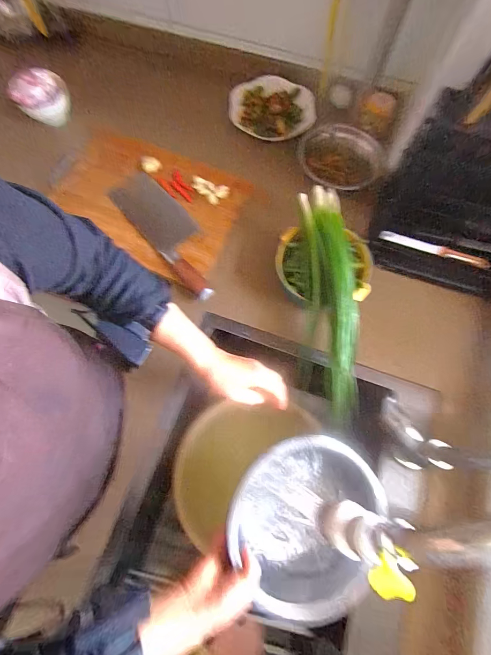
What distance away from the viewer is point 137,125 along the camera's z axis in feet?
3.40

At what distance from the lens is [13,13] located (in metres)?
0.82

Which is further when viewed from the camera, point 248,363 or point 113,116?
point 113,116

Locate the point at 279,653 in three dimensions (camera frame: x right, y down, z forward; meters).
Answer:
(0.053, 0.520, 0.511)

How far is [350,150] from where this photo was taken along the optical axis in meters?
0.69

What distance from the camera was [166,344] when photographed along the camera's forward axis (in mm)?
413

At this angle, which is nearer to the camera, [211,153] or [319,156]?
[319,156]

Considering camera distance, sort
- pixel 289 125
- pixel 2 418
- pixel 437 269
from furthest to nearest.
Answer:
pixel 289 125
pixel 437 269
pixel 2 418

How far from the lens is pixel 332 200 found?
582 millimetres

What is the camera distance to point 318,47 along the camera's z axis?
28.65 inches

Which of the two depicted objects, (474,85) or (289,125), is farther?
(289,125)

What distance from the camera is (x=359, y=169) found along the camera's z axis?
0.71 meters

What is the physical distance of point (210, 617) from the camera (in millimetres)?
363

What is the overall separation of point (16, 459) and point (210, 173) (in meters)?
0.63

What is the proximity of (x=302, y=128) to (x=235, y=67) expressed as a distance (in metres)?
0.28

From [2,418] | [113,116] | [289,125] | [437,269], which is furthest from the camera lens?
[113,116]

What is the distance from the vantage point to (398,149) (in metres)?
0.59

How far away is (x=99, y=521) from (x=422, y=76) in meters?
1.06

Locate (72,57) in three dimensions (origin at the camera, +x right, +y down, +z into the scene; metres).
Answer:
(-0.481, -0.753, 0.886)

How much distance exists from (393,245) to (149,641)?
657mm

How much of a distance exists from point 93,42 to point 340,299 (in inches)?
38.88

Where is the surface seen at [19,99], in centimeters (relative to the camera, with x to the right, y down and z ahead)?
(-49.2, -49.5, 69.2)

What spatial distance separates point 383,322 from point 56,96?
2.849 feet
